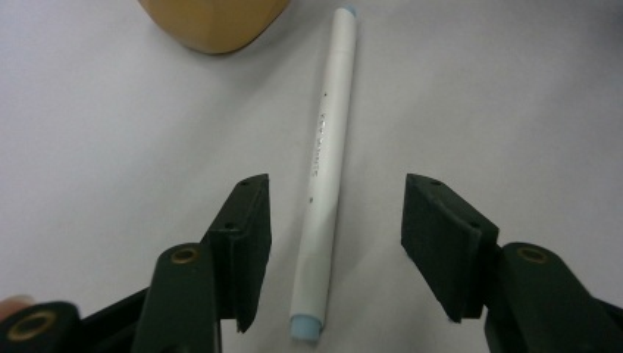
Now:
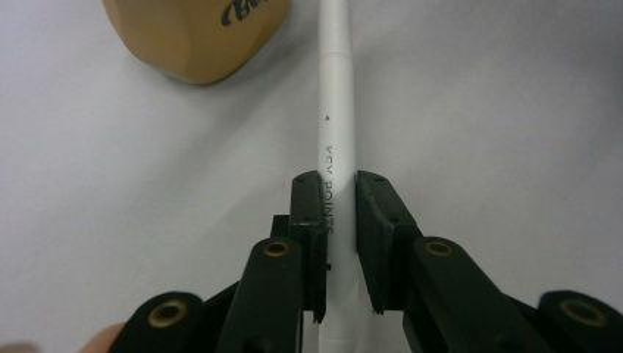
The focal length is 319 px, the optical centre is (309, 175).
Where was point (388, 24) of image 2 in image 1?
out of view
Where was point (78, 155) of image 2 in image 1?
[106, 119]
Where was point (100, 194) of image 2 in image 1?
[127, 154]
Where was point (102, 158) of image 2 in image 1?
[127, 121]
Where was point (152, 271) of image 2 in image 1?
[176, 221]
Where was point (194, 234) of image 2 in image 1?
[214, 189]
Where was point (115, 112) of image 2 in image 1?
[139, 81]
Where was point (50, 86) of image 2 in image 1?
[78, 57]
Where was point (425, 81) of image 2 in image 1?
[426, 53]
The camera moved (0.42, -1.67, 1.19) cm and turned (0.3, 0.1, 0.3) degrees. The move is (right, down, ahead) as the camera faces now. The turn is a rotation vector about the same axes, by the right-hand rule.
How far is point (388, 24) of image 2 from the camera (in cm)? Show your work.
Same point in image 1: out of view, so can't triangulate
Depth ~ 15.8 cm
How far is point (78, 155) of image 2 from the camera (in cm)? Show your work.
Same point in image 1: (106, 119)
Lens distortion: small
Without the rotation = (106, 119) rotated by (-0.3, -0.1, -0.3) degrees = (105, 122)
Shift in y = 122 - 155 = -33 px
Pixels from centre = 122 - 175 = -53 px
Depth = (focal length * move down - pixels from centre * move ahead) / shift = (319 * (-1.67) - (-53) * 1.19) / (-33) = (-532.73 - (-63.07)) / (-33) = -469.66 / (-33) = 14.2 cm
